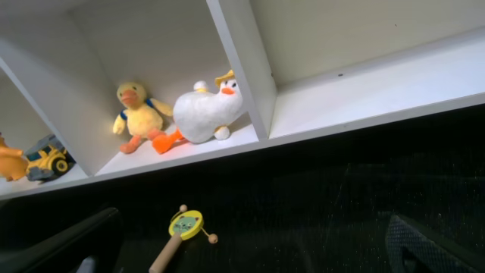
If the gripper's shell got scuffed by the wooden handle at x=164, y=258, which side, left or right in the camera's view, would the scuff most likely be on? left
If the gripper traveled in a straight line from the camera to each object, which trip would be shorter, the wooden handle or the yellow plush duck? the wooden handle
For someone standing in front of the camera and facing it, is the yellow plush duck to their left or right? right
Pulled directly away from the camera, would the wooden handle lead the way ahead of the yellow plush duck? no
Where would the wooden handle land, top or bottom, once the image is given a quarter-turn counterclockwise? bottom
